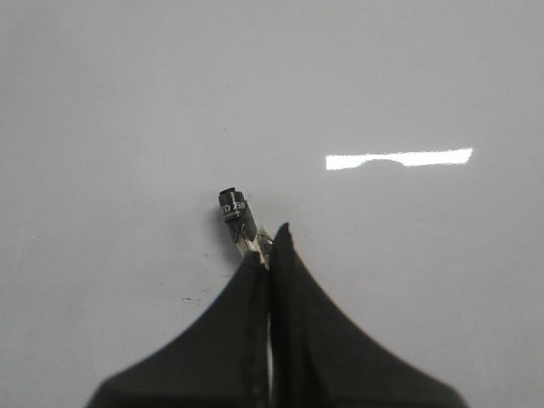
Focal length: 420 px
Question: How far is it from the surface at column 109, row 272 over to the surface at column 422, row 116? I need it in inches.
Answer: 11.2 inches or so.

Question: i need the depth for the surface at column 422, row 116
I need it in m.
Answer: Maybe 0.331 meters.

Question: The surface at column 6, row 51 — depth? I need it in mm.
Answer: I'd say 347 millimeters.

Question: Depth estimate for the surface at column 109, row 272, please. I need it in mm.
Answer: The camera is 347 millimeters from the surface at column 109, row 272.

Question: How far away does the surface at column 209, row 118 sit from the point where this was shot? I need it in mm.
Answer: It's about 341 millimeters away.

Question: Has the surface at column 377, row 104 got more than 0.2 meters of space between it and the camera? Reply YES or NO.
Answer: YES.

